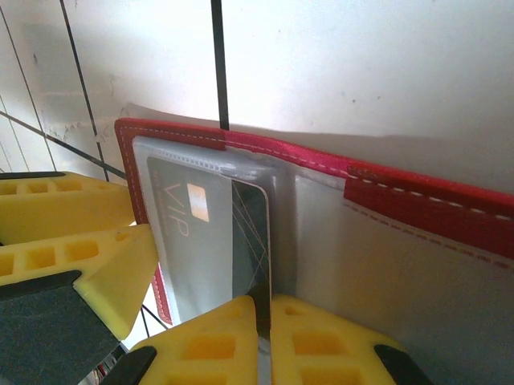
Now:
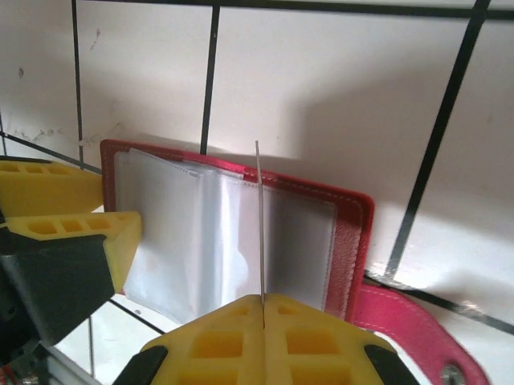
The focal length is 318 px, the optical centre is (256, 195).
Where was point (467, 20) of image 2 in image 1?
out of view
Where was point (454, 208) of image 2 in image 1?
out of view
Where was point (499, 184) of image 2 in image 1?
out of view
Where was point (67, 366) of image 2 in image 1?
hidden
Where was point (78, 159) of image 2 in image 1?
[100, 159]
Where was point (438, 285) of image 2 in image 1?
out of view
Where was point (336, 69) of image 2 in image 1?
out of view
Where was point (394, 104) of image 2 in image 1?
out of view
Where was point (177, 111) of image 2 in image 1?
[182, 77]
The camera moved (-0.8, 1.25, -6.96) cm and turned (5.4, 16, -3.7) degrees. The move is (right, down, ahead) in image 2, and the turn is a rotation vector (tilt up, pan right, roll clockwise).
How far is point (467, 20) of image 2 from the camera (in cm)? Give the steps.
Same point in image 1: out of view, so can't triangulate
Estimated depth ≈ 9.9 cm
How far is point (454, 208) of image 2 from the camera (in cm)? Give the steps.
Same point in image 1: out of view, so can't triangulate
Estimated depth ≈ 11.4 cm
